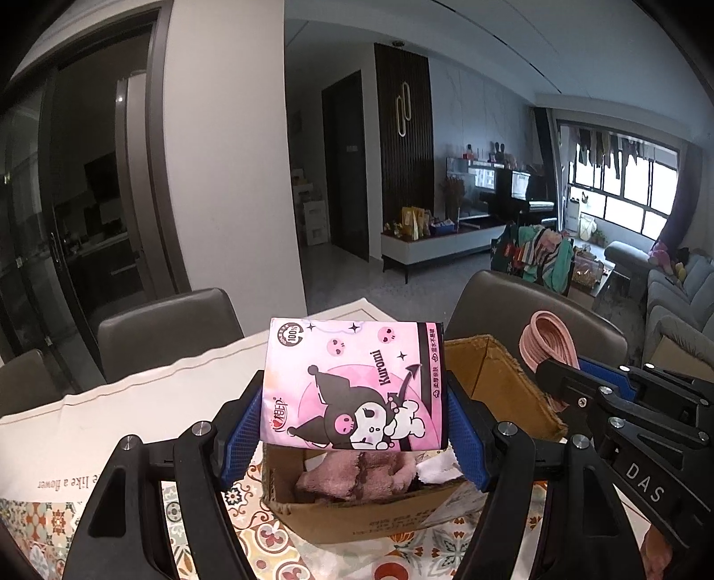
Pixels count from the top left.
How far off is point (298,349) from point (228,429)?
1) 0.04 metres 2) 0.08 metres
1

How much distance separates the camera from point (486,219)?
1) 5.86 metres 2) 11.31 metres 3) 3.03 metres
3

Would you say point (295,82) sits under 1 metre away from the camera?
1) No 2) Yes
1

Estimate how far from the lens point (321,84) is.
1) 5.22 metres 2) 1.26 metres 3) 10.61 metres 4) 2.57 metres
4

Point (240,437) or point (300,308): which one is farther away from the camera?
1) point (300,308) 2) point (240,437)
1

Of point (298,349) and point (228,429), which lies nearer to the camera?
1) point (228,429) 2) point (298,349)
1

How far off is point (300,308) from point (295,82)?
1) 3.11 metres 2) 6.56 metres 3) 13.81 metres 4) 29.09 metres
1

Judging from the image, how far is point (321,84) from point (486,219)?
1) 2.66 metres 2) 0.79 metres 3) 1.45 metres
1

